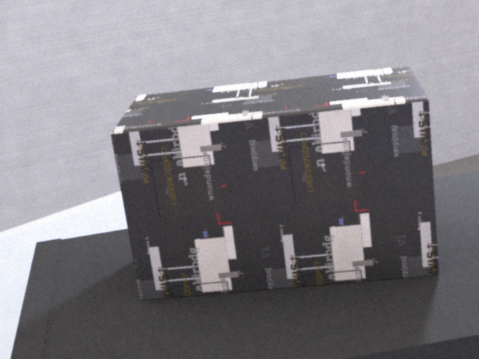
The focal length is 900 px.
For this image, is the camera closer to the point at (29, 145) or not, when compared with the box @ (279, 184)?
no
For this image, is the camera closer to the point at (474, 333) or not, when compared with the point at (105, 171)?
yes
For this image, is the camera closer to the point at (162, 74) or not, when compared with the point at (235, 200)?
no
